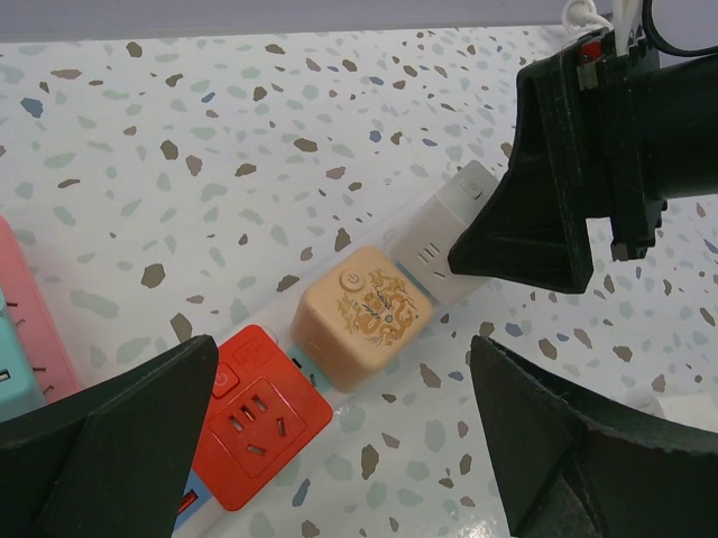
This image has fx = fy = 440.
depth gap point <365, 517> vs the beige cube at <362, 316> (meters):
0.037
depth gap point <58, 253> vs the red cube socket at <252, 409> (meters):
0.096
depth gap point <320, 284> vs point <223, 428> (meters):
0.046
